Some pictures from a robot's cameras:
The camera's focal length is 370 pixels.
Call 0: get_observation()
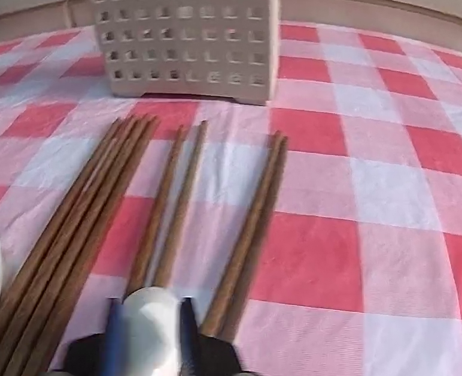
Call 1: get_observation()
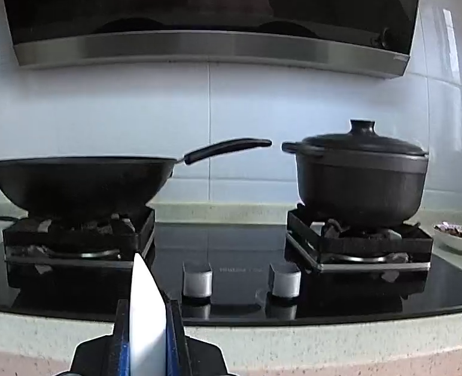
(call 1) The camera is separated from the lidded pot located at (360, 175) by 50.8 centimetres.
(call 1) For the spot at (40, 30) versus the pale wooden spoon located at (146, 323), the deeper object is the spot at (40, 30).
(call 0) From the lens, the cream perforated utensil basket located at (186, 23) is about 25.4 centimetres away.
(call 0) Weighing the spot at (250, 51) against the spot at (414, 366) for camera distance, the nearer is the spot at (414, 366).
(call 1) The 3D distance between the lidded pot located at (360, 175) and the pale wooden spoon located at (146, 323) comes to 46.4 centimetres.
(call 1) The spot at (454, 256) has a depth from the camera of 62.5 centimetres.
